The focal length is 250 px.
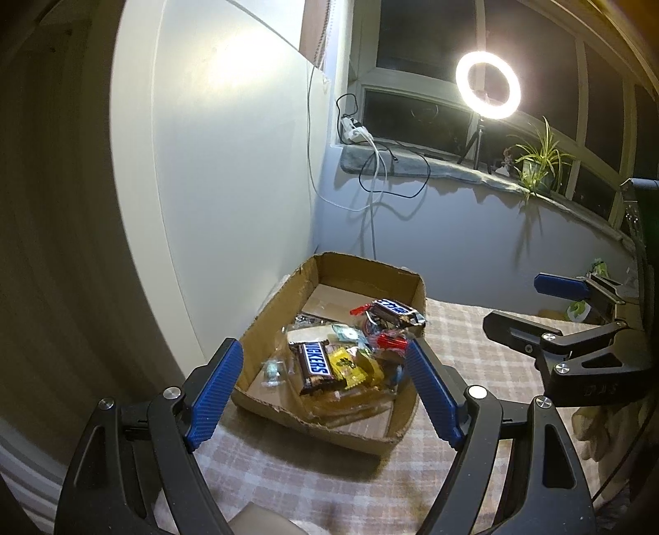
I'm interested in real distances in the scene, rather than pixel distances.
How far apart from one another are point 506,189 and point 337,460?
81.8 cm

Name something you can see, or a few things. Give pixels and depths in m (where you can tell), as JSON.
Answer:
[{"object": "ring light", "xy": [487, 86]}, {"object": "window ledge", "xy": [433, 169]}, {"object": "shallow cardboard box", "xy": [284, 296], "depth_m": 0.315}, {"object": "plant", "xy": [535, 164]}]

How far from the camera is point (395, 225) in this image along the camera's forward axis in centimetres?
76.0

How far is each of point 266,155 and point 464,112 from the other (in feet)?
4.664

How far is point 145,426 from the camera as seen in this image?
5.4 cm

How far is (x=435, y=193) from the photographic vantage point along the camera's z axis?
681 millimetres

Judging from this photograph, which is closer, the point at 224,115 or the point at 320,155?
the point at 224,115

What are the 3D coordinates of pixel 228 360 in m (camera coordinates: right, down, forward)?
(-0.040, 0.037, 0.095)

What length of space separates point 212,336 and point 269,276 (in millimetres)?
182

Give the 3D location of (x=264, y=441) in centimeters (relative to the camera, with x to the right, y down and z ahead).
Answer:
(-5.8, 16.3, 19.9)

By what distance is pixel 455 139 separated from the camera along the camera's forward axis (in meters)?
1.196

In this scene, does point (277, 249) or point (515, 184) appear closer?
point (277, 249)

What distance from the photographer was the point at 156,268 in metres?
0.145

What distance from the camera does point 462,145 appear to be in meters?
1.194

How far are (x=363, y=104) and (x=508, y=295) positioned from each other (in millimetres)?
1228

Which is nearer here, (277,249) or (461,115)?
(277,249)

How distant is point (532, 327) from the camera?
0.327 feet

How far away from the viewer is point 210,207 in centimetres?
21.2
